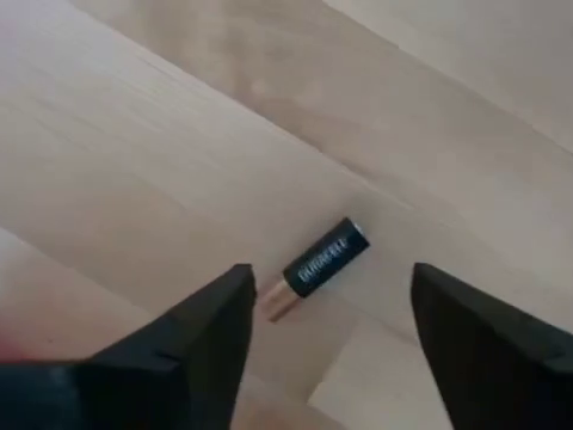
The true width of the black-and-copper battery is 13 mm.
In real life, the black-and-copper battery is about 52 mm long.
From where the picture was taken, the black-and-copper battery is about 146 mm away.
